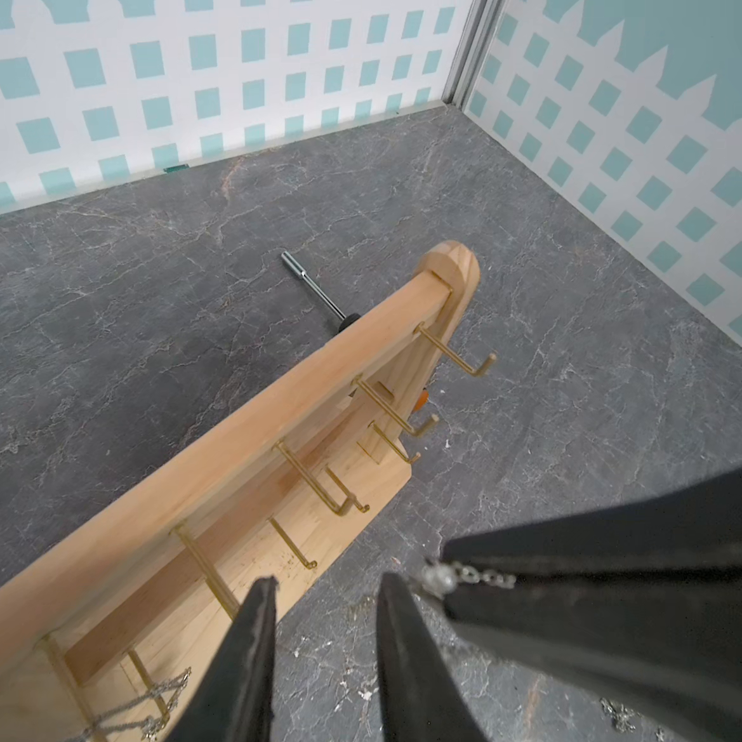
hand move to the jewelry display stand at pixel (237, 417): 1.2 inches left; 0.3 inches up; 2.3 inches forward
